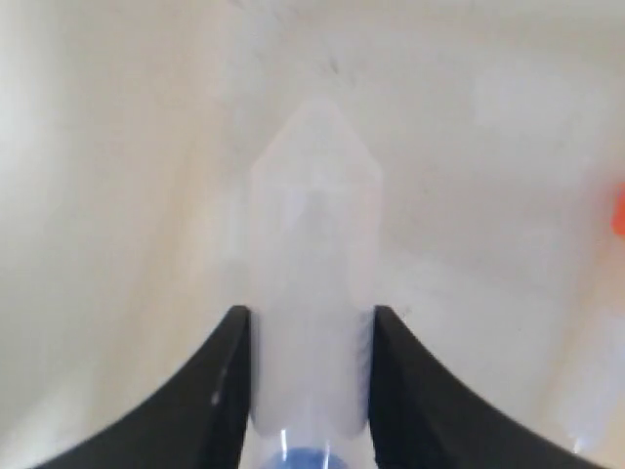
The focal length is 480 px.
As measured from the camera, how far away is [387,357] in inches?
3.63

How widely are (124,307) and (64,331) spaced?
35mm

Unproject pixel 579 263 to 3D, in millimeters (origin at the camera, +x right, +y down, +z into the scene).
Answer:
(81, 15, 147)

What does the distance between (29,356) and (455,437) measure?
0.682 ft

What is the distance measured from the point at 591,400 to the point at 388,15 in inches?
5.25

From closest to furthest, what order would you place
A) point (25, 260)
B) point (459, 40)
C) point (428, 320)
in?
point (459, 40) → point (428, 320) → point (25, 260)

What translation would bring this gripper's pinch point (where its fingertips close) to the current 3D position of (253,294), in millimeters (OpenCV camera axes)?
(-20, -3, 53)

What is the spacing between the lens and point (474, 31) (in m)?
0.131

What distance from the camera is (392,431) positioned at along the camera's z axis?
0.260 ft

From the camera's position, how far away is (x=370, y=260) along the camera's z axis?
0.527 ft

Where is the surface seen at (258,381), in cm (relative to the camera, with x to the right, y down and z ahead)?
(-1.3, 4.0, 11.6)

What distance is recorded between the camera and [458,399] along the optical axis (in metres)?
0.078

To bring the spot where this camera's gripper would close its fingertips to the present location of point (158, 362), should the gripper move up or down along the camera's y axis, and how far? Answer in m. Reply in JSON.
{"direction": "down", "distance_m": 0.027}

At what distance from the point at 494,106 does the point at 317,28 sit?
55mm

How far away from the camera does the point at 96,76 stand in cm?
16.3

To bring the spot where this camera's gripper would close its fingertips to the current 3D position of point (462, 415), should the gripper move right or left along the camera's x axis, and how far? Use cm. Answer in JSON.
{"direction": "right", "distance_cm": 2.3}

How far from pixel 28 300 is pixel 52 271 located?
21mm

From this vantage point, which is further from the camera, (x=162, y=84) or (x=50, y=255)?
(x=50, y=255)

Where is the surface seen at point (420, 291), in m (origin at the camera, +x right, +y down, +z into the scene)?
(0.037, 0.026, 0.162)

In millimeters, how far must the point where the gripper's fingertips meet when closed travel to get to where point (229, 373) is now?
38

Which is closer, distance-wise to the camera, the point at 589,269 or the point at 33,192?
the point at 589,269

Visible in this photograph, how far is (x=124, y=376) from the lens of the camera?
0.200 metres

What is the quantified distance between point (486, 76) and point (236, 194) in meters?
0.086

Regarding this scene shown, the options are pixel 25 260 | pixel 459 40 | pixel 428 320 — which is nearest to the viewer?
pixel 459 40

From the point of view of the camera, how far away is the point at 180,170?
165 millimetres

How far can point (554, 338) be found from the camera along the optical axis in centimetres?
15.7

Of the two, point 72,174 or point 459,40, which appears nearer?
point 459,40
